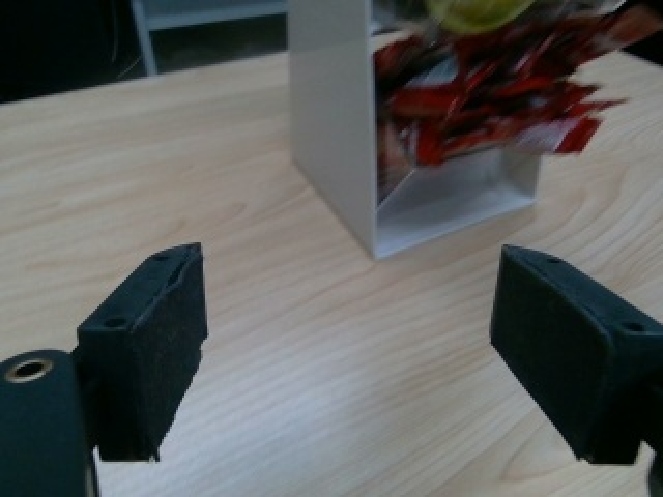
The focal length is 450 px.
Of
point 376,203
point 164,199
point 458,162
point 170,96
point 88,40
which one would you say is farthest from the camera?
point 88,40

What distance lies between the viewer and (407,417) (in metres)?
0.21

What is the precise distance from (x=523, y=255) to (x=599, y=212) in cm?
28.3

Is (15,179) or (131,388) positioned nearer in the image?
(131,388)

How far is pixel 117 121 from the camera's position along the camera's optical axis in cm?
38.9

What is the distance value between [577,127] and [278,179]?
0.20 metres

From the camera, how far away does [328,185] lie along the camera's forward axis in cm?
30.9

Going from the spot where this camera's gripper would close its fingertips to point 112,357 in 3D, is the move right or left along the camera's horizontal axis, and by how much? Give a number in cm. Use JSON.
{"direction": "left", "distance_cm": 3.6}

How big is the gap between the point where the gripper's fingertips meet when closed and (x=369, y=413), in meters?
0.12

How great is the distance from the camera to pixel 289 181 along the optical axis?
338 millimetres

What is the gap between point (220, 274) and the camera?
0.880 feet

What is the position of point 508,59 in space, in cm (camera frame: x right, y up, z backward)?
(8.4, 9.0, -21.8)

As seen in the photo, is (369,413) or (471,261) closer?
(369,413)

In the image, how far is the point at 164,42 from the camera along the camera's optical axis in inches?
77.77

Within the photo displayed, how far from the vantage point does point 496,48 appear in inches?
8.38

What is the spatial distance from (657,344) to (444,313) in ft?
0.62

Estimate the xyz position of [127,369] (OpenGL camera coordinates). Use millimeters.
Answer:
(-31, -18, -67)

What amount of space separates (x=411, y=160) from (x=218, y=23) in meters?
2.15

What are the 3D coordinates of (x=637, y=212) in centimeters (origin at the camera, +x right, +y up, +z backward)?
(21.9, 2.6, -33.3)

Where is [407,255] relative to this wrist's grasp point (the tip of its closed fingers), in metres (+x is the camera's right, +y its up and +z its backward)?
(0.044, 0.003, -0.175)

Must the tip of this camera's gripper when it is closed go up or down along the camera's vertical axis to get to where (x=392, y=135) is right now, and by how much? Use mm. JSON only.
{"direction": "up", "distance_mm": 66}

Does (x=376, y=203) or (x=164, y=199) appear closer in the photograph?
(x=376, y=203)

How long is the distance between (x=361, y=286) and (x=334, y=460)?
0.335 ft

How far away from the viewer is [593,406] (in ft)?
0.24

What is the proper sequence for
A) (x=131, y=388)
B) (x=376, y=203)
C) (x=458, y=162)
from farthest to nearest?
(x=458, y=162)
(x=376, y=203)
(x=131, y=388)

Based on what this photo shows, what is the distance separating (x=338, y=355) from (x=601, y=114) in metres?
0.37

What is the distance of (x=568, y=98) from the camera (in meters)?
0.25
